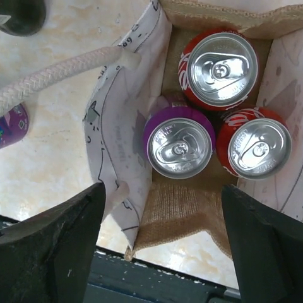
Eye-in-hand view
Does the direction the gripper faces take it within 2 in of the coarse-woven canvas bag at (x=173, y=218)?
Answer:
no
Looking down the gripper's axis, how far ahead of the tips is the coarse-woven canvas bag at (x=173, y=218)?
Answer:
0.7 in
